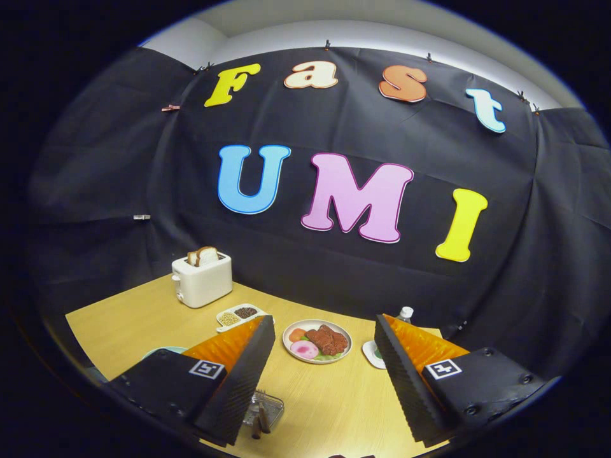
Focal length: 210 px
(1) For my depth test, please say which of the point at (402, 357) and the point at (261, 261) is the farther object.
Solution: the point at (261, 261)
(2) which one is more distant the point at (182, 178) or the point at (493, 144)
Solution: the point at (182, 178)
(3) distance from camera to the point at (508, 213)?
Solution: 52.5cm
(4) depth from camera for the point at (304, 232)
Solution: 76.4cm
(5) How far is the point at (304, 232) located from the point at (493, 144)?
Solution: 87.0cm
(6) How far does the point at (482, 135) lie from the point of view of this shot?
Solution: 50.2cm
